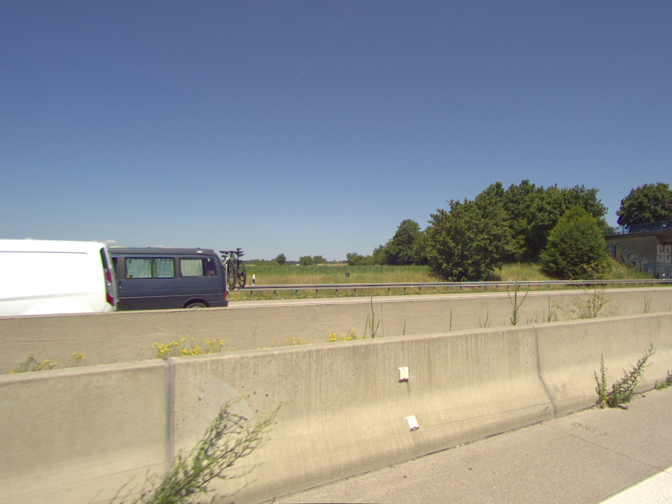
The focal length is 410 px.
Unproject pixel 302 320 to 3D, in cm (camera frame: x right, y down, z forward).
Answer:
(-43, 85, 534)

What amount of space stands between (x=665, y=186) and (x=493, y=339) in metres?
77.1

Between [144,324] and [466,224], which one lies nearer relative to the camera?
[144,324]

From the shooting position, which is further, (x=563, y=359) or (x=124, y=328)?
(x=124, y=328)

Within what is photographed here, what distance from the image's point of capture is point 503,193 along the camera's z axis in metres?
73.0

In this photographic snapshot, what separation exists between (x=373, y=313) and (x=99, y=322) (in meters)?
3.42

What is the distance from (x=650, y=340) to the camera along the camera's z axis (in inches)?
215

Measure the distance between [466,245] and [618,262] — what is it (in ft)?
106

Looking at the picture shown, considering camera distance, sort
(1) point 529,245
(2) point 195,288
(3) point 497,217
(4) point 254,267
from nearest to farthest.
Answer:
(2) point 195,288
(4) point 254,267
(3) point 497,217
(1) point 529,245

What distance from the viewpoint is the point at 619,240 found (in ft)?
188

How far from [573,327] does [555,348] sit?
0.45 meters

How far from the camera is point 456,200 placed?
38803 millimetres

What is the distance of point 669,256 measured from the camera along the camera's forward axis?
54957 millimetres

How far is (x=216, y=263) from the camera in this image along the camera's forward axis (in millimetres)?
7259

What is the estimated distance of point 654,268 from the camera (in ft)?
171

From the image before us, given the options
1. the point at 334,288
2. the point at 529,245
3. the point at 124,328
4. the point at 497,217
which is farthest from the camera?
the point at 529,245

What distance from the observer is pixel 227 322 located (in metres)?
4.85

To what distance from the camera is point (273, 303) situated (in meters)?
5.19

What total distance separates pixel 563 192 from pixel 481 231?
32228 mm

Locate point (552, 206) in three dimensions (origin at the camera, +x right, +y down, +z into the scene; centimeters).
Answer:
(3115, -621, 5958)

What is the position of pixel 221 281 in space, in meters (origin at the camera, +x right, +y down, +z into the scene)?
(-2.01, 0.50, 7.22)

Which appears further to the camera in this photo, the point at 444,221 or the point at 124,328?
the point at 444,221

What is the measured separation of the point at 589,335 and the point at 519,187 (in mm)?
72519
